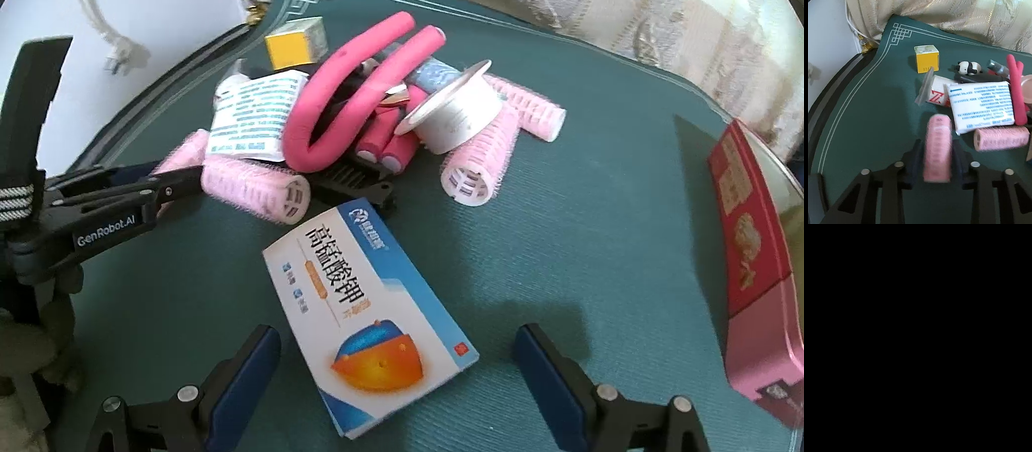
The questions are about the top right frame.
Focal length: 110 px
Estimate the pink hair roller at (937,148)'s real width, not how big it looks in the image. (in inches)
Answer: 1.1
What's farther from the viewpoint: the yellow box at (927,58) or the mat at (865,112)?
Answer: yellow box
